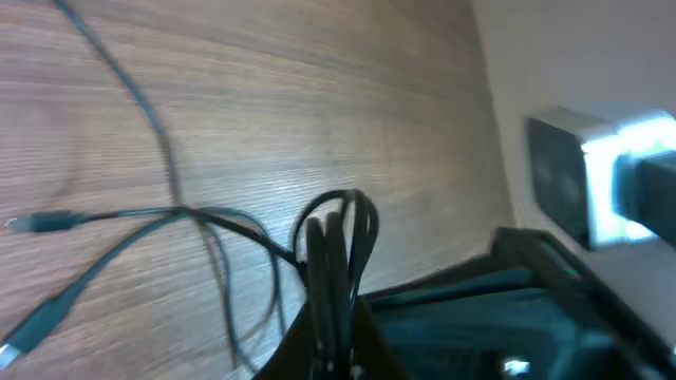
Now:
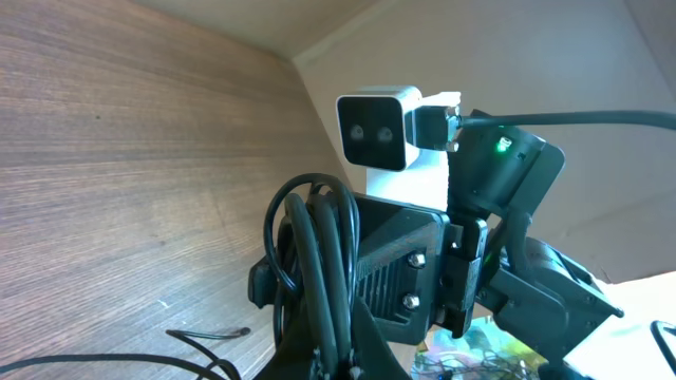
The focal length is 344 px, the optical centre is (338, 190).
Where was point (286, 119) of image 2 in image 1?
[458, 61]
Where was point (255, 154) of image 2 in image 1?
[425, 92]
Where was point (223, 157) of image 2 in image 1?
[397, 87]
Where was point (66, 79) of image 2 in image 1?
out of view
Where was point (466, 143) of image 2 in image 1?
moved
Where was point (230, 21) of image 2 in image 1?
out of view
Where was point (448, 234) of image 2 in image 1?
moved
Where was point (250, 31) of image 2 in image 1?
out of view
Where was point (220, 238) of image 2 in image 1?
[383, 173]
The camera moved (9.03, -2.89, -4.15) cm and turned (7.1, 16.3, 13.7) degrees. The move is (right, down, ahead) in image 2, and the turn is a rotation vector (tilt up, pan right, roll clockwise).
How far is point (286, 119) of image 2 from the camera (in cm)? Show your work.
Match in image 1: (458, 61)
Lens distortion: small
With the camera's turn undone = (458, 61) rotated by (-7.1, -16.3, -13.7) degrees = (328, 101)
Shift in x = 328 − 286 = 42 px
Pixels from centre = 328 − 338 = -10 px
Depth = (focal length × move right − pixels from centre × move ahead) ÷ shift = (344 × 9.03 − (-10) × (-4.15)) ÷ 42 = (3106.32 − 41.5) ÷ 42 = 3064.82 ÷ 42 = 73.0 cm
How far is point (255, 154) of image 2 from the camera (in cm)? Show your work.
Match in image 1: (425, 92)
Lens distortion: small
With the camera's turn undone = (425, 92) rotated by (-7.1, -16.3, -13.7) degrees = (306, 133)
Shift in x = 306 − 255 = 51 px
Pixels from centre = 306 − 338 = -32 px
Depth = (focal length × move right − pixels from centre × move ahead) ÷ shift = (344 × 9.03 − (-32) × (-4.15)) ÷ 51 = (3106.32 − 132.8) ÷ 51 = 2973.52 ÷ 51 = 58.3 cm
